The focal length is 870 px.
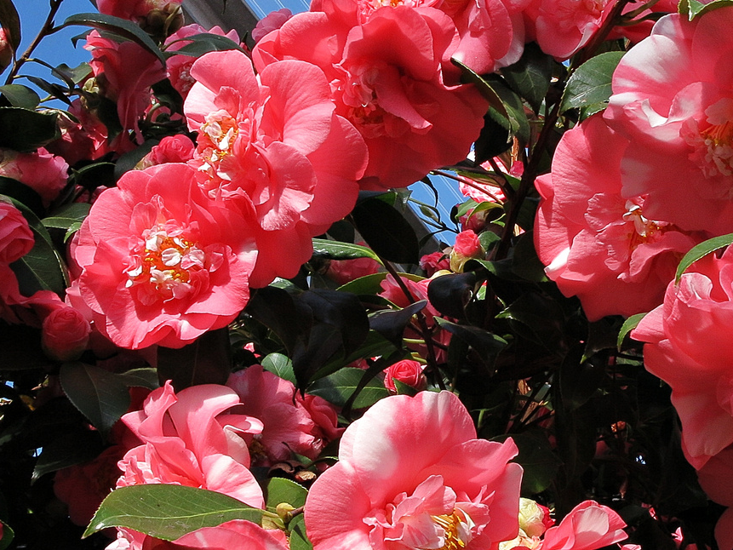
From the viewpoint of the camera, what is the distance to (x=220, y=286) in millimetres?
554

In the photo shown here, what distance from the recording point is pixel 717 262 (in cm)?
46

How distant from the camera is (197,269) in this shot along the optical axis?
1.82 feet

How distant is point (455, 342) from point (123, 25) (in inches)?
16.6

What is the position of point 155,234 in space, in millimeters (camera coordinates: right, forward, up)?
(-131, 562, 25)

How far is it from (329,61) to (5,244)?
0.28m

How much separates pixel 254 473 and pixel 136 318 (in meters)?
0.13

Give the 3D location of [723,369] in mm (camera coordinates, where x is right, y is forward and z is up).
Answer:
(194, 458, -51)

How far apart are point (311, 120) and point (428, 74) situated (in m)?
0.08

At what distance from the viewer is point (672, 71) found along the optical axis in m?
0.50

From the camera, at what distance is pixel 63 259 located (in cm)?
75

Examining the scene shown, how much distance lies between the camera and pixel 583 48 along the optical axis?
0.62m

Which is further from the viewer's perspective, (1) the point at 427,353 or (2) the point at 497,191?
(2) the point at 497,191

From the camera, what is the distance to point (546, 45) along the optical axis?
23.3 inches

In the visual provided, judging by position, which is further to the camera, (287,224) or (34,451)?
(34,451)

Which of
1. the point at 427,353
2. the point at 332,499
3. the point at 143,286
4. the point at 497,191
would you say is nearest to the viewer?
the point at 332,499

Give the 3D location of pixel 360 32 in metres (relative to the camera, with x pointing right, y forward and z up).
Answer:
(0.00, 0.55, 0.15)

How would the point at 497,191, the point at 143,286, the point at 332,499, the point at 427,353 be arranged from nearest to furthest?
1. the point at 332,499
2. the point at 143,286
3. the point at 427,353
4. the point at 497,191

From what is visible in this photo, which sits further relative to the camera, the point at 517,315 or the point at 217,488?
the point at 517,315

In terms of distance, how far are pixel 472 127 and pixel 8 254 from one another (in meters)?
0.36

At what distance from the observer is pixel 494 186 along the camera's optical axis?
0.94 metres

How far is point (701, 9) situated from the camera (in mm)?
481

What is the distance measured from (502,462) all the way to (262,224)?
0.20 m
